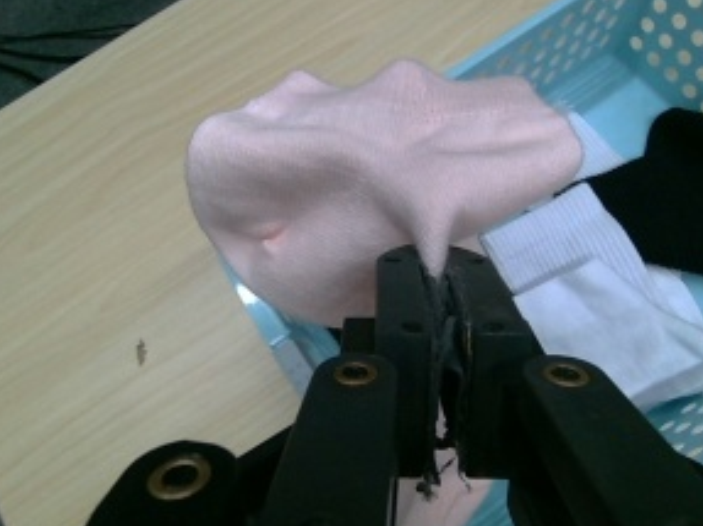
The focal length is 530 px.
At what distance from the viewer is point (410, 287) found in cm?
9.5

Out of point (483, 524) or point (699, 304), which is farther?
point (699, 304)

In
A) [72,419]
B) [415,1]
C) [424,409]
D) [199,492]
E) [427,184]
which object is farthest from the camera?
[415,1]

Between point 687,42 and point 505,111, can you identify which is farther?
point 687,42

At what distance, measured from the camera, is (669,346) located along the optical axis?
0.261 meters

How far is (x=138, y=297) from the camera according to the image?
0.340m

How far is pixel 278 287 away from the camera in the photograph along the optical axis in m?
0.150

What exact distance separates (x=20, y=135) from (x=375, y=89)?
350mm

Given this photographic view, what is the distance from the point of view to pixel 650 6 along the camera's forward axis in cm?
30.1

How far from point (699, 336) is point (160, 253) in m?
0.314

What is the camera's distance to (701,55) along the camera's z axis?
0.953 ft

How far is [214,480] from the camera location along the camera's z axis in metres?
0.058

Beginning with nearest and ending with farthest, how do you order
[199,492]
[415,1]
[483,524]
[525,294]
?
[199,492] < [483,524] < [525,294] < [415,1]

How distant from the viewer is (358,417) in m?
0.063

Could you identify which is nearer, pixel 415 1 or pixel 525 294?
pixel 525 294

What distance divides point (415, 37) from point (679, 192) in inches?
8.01

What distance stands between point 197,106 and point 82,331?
0.169 meters

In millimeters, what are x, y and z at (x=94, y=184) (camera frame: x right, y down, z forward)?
(-174, -53, 369)

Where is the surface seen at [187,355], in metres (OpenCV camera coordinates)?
(-0.098, 0.056, 0.325)

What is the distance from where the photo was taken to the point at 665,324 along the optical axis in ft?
0.861

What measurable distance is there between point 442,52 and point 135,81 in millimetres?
221

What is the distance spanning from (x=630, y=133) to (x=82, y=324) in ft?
1.205

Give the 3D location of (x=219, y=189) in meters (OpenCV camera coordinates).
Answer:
(-0.031, -0.018, 0.129)
